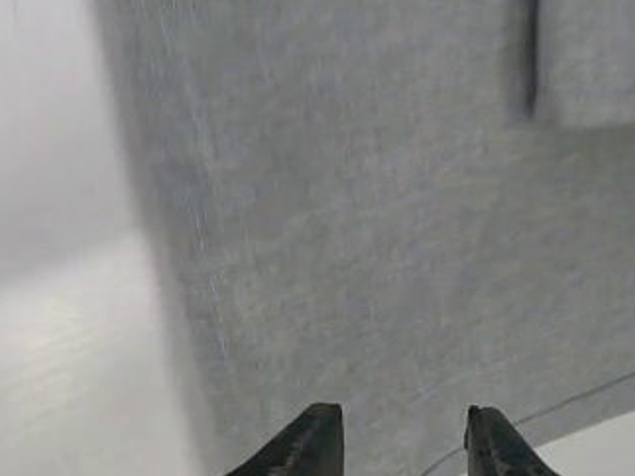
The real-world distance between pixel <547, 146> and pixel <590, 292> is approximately 6 cm.
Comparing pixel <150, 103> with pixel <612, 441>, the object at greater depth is pixel <612, 441>.
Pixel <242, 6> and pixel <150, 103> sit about 3 cm from each other.
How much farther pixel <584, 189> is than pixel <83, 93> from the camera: 6 cm.
